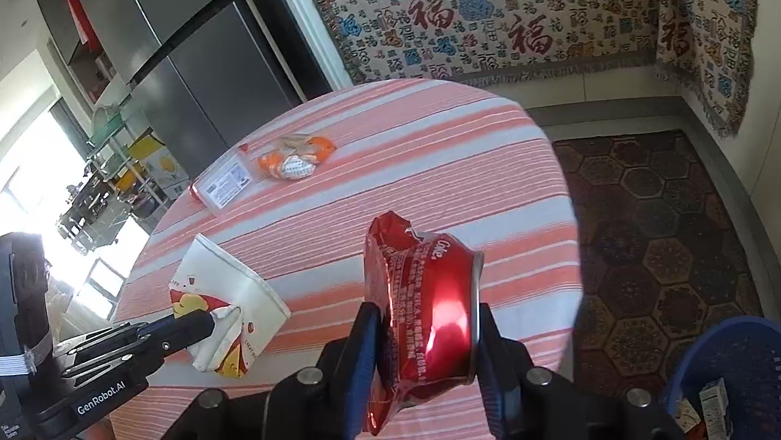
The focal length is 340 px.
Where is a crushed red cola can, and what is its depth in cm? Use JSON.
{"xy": [424, 279], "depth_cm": 9.9}
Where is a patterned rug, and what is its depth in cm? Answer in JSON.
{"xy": [665, 272], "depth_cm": 57.1}
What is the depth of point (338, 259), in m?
0.27
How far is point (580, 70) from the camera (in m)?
0.79
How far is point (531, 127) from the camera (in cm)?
31.5
